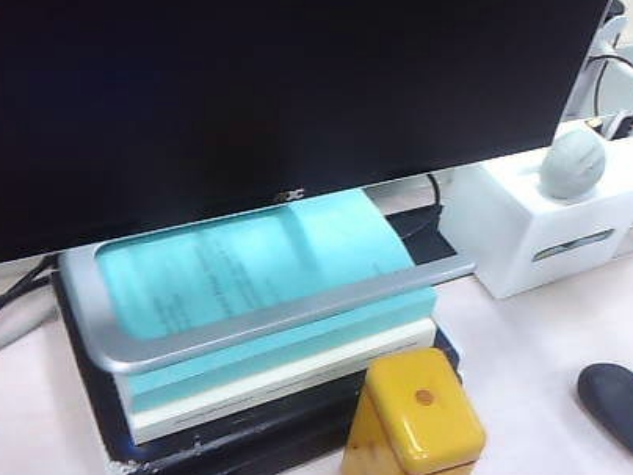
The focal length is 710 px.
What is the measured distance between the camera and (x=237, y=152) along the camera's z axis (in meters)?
0.468

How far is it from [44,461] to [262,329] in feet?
0.620

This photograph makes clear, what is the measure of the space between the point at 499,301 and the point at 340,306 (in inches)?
9.31

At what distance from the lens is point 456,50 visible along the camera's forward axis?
48.7cm

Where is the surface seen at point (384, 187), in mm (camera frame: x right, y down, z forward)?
(80, -59, 835)

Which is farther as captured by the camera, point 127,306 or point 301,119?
point 127,306

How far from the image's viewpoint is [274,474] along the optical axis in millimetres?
565

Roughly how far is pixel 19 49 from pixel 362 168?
0.249m

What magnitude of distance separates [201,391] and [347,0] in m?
0.291

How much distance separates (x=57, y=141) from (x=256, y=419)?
255 mm

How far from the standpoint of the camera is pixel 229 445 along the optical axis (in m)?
0.535

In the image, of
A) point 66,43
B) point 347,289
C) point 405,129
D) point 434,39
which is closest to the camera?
point 66,43

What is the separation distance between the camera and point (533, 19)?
19.62 inches

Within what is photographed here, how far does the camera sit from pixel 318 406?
562 millimetres

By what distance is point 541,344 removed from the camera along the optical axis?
0.689 meters

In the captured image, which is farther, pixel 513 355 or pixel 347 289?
pixel 513 355

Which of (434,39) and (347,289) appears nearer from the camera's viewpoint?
(434,39)

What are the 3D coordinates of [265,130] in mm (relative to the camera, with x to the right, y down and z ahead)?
(-33, -69, 464)

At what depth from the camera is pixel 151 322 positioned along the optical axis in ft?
1.735

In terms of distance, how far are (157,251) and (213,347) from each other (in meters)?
0.104

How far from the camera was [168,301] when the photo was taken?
544mm

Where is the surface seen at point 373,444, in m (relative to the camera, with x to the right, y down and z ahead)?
(0.039, 0.141, 0.488)

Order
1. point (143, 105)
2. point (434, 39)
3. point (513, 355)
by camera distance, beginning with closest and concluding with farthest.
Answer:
point (143, 105) < point (434, 39) < point (513, 355)
